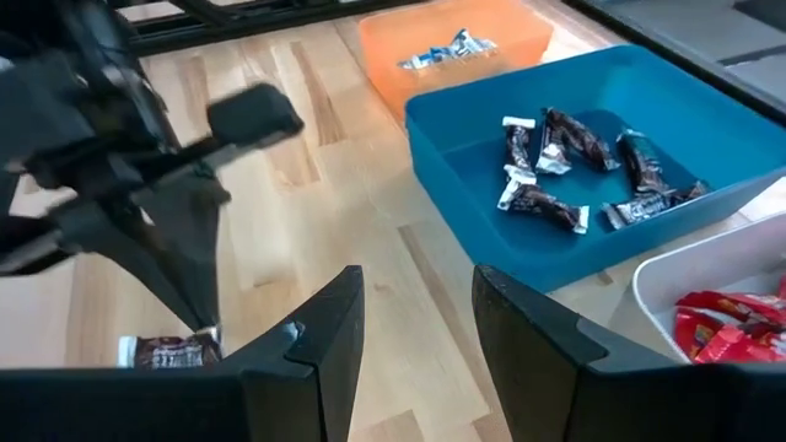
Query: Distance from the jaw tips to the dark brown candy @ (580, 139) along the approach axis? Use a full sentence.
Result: Along where the gripper points, the separation between its tips and the dark brown candy @ (580, 139) is 0.273 m.
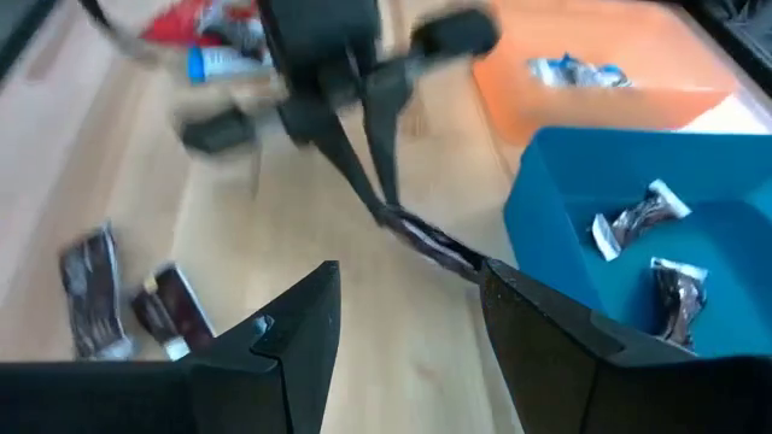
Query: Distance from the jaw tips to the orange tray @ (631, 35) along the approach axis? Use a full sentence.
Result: Along where the gripper points, the separation between its tips and the orange tray @ (631, 35) is 0.328 m.
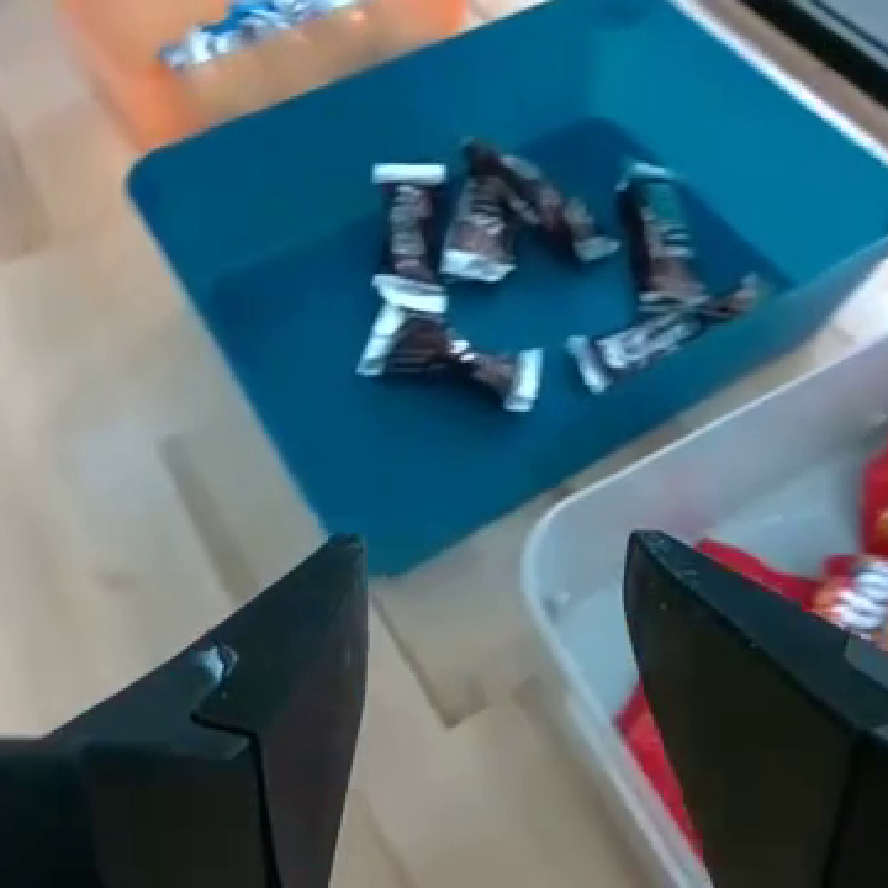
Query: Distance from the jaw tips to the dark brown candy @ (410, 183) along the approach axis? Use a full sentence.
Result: Along where the gripper points, the separation between its tips and the dark brown candy @ (410, 183) is 0.283 m.
